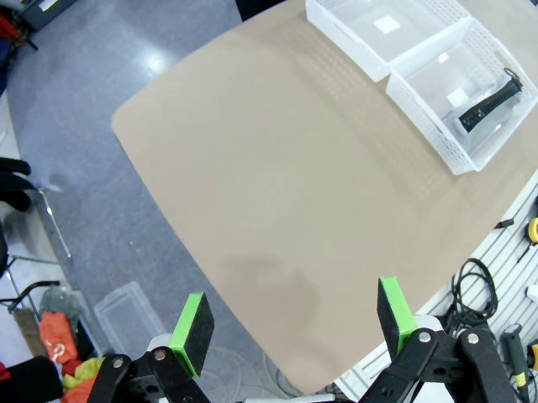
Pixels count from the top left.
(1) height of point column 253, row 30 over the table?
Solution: It's 0.0 centimeters up.
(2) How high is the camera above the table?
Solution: The camera is at 46.0 centimeters.
